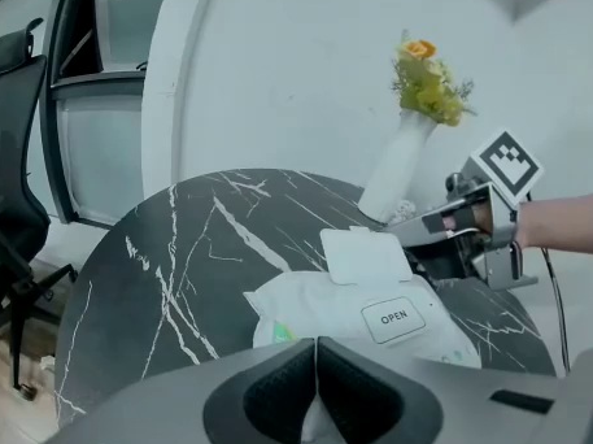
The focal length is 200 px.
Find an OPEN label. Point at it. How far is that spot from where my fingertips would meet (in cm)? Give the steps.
Where the fingertips would meet: pixel (329, 337), depth ≈ 11.0 cm
OPEN label: pixel (393, 318), depth ≈ 12.8 cm
Ahead = object depth - fingertip depth = 12.8 - 11.0 = 1.8 cm
Right of the fingertips ≈ 4.7 cm
Down from the fingertips ≈ -0.3 cm
Straight-line distance = √(ahead² + right² + down²) = √(1.8² + 4.7² + (-0.3)²) = 5.0 cm
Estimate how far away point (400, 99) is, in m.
0.305
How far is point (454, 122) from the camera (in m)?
0.331
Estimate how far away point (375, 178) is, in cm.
40.1
